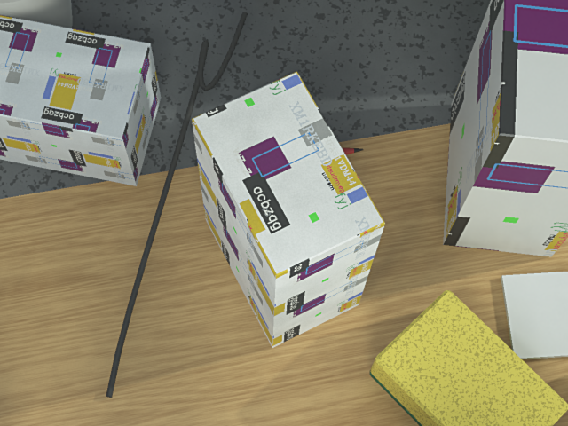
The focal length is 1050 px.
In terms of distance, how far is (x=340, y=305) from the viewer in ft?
2.098

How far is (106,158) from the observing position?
653mm

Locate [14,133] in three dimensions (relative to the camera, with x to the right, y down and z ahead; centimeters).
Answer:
(-16.6, -4.9, 64.6)

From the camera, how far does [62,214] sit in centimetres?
68.2

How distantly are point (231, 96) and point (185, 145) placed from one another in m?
0.048

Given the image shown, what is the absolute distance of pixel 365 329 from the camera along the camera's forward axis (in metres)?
0.659

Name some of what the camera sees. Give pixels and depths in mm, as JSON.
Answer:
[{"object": "sponge", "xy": [462, 373], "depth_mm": 610}]

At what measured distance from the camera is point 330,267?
21.52 inches

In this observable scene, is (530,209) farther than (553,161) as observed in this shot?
Yes

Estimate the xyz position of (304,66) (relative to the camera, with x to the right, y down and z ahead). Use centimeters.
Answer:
(1.4, -10.2, 72.4)

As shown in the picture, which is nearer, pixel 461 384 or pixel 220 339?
pixel 461 384

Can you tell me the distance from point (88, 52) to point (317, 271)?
0.212 meters

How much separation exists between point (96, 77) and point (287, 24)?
0.162 m

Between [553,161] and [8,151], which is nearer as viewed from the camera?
[553,161]

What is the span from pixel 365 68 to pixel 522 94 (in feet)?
0.690

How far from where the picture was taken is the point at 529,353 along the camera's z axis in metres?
0.651

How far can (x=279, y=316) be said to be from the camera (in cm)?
58.7

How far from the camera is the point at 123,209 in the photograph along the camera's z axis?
2.243 feet
